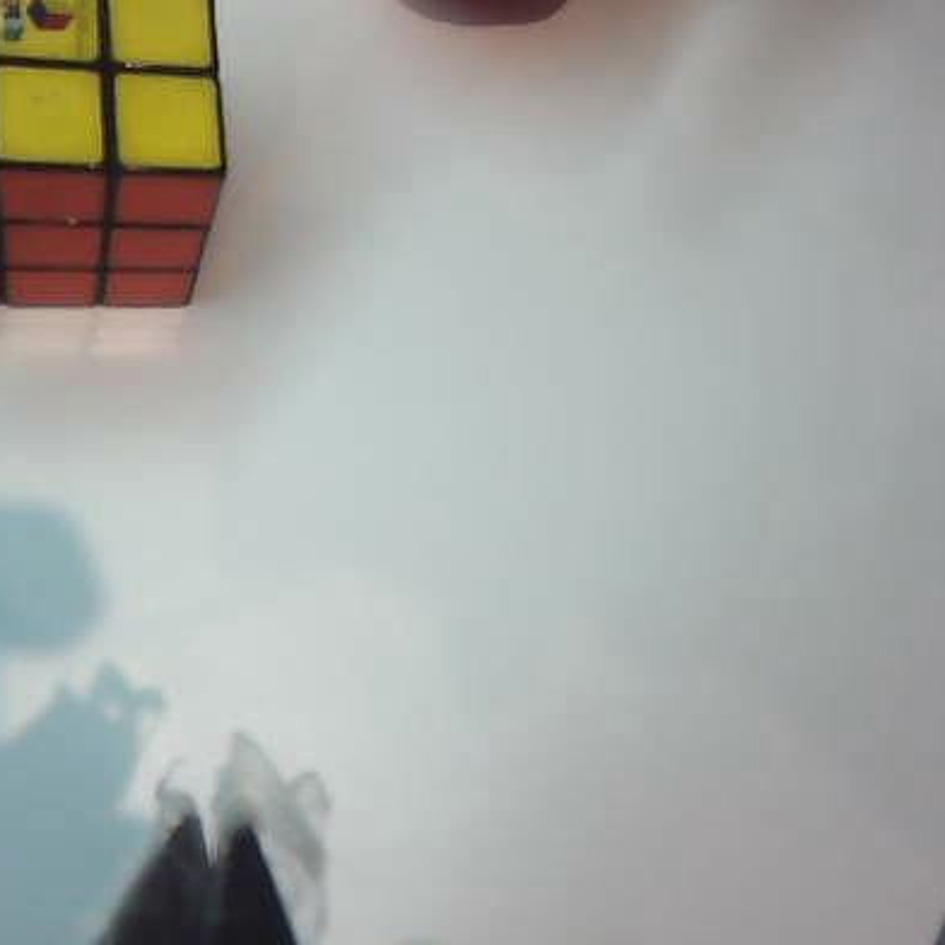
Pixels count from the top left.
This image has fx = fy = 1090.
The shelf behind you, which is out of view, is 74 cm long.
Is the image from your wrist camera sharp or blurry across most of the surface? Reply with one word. Blurry
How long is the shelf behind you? The shelf behind you is 74 cm long.
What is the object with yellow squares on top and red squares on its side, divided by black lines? It is a Rubik's Cube-style puzzle cube.
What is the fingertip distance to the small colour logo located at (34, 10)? 13.9 cm
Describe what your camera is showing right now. A pale, mostly empty surface fills the view, with a puzzle cube partly visible at the upper left and the edge of a dark reddish object at the top. Two dark, pointed tips reach in from the bottom, with something wispy and translucent around them. There are bluish shadow-like patches at the lower left.
